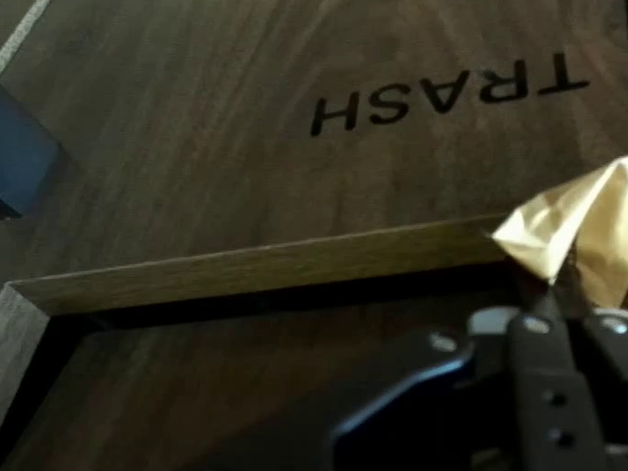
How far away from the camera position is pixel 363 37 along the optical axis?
0.227 m

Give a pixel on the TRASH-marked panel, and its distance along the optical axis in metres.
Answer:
(418, 12), 0.225 metres

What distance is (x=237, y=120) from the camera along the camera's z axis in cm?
22.5

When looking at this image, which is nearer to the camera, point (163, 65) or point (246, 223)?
point (246, 223)

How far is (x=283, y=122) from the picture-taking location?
215 millimetres

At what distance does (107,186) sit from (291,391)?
0.096 metres

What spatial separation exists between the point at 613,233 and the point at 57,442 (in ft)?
0.534

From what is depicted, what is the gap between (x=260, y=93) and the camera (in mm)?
229

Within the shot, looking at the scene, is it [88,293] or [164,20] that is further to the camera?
[164,20]

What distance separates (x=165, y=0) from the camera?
0.988 ft

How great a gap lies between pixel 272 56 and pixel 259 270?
0.289ft

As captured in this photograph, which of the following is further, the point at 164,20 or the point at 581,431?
the point at 164,20

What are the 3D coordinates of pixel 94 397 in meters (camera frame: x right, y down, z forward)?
(-0.063, 0.048, 0.208)

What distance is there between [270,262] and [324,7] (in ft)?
0.366

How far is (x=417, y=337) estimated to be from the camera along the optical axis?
0.391 feet

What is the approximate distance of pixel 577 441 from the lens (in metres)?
0.083

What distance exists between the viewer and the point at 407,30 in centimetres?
22.0

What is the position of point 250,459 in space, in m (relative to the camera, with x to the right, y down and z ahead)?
(-0.008, 0.030, 0.093)
